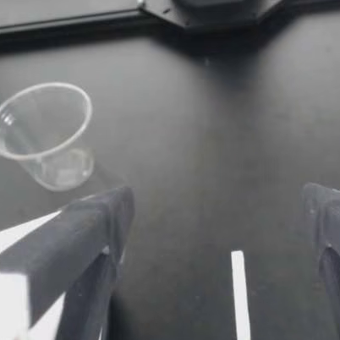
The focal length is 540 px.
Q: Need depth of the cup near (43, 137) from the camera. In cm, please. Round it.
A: 55 cm, roughly.
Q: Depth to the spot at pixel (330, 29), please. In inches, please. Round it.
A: Estimated at 24 in.
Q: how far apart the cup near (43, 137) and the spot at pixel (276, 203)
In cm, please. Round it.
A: approx 24 cm
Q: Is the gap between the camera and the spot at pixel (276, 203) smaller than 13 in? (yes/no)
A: no
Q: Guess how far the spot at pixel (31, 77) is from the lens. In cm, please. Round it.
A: 64 cm.
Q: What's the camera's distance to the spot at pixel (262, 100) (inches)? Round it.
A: Roughly 22 in from the viewpoint.
